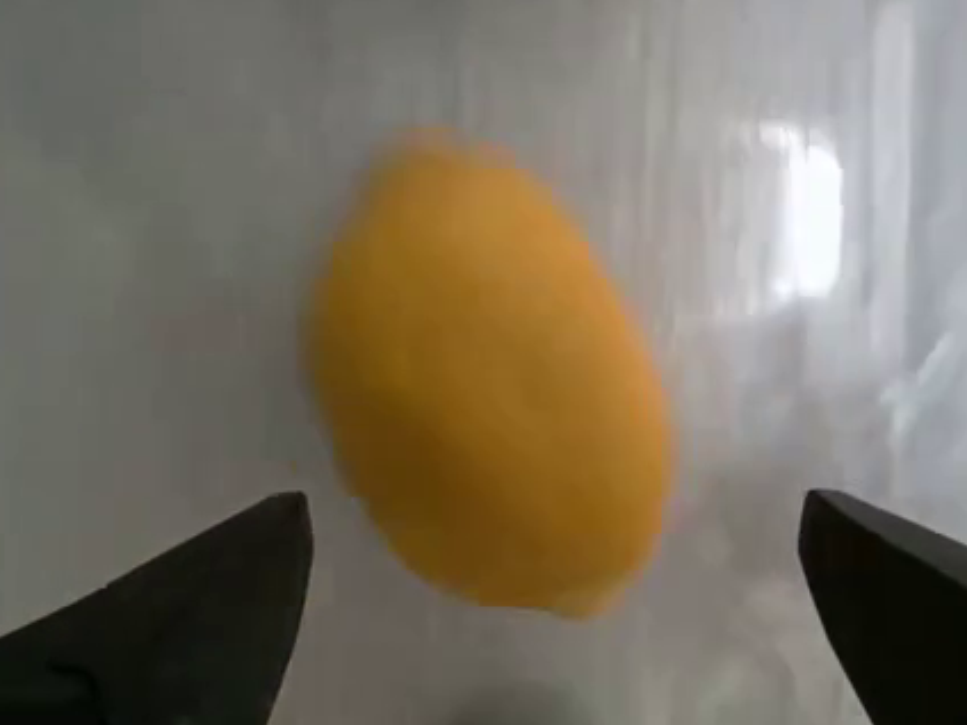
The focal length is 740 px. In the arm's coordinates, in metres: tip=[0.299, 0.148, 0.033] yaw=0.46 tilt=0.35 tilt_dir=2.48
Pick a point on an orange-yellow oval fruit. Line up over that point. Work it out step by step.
Orange-yellow oval fruit: at (491, 377)
Going straight down, the gripper lands at: (567, 478)
Error right in the image: about -0.016 m
Error up in the image: about 0.020 m
Image right, in the arm's axes = (cos(yaw), sin(yaw)) = (cos(0.46), sin(0.46)) = (0.896, 0.444)
Image up, in the arm's axes = (-sin(yaw), cos(yaw)) = (-0.444, 0.896)
Move = error right * image right + error up * image up = -0.016 * (0.896, 0.444) + 0.020 * (-0.444, 0.896) = (-0.023, 0.011) m
New position = tip + move = (0.299, 0.148) + (-0.023, 0.011) = (0.276, 0.159) m
Distance to move = sqrt((-0.023)^2 + 0.011^2) = 0.025 m
Lined up before the move (within 0.02 m)? 0.025 >= 0.02, so no
